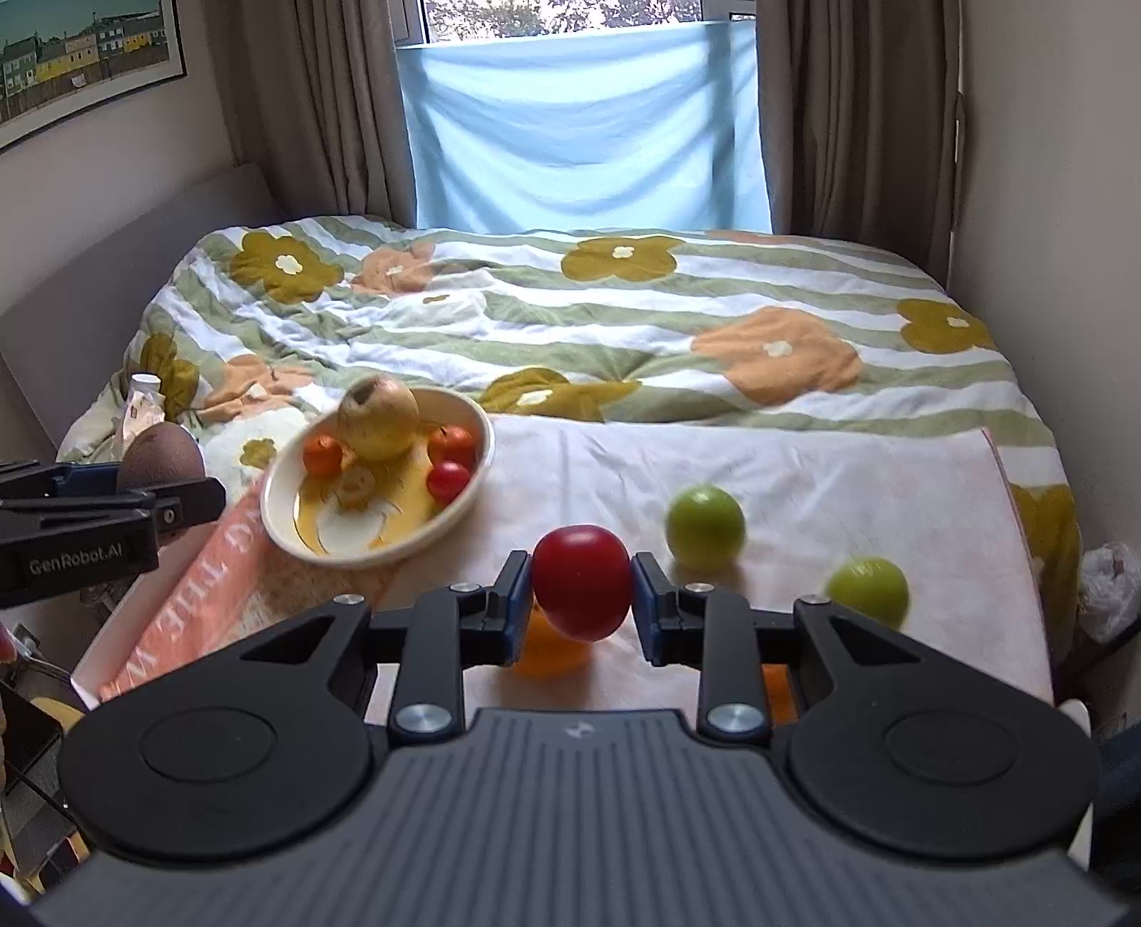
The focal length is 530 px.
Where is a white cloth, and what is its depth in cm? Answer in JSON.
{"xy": [821, 500], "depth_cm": 36.4}
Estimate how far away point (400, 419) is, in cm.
41.5
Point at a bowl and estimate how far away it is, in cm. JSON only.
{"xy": [441, 407], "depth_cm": 46.3}
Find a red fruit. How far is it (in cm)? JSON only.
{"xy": [580, 567], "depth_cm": 13.0}
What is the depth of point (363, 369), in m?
0.97
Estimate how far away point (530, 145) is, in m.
1.47
